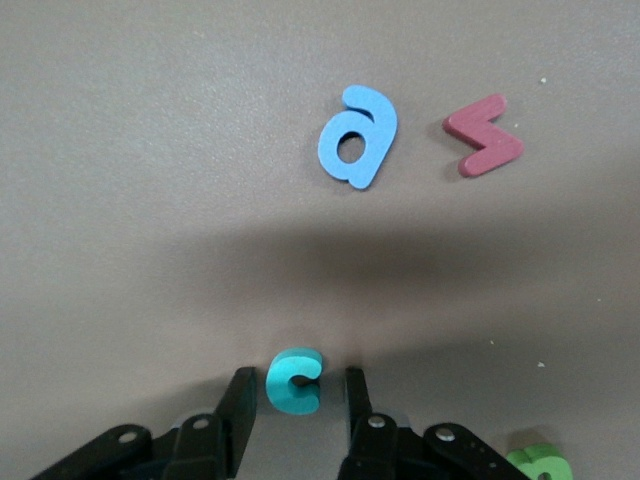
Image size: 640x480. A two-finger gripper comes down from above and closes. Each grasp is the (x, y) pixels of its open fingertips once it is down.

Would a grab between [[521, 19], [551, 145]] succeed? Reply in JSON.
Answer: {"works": false, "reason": "misses"}

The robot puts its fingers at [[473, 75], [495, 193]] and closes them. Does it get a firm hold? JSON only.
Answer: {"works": true}

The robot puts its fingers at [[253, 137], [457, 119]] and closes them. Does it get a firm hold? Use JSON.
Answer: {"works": false, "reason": "blocked"}

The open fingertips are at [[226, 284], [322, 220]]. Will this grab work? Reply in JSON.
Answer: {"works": false, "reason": "misses"}

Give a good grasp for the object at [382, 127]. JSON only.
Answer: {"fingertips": [[299, 108], [410, 166]]}

